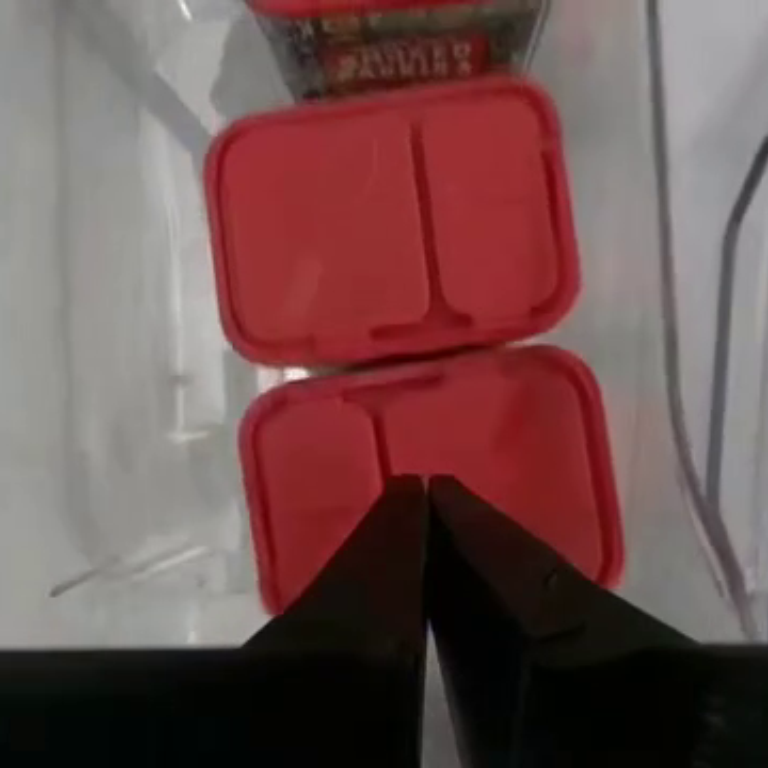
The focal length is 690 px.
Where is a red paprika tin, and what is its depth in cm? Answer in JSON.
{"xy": [397, 252], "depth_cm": 12.1}
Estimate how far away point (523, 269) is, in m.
0.12
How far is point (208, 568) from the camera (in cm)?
21.6
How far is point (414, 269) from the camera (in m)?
0.12
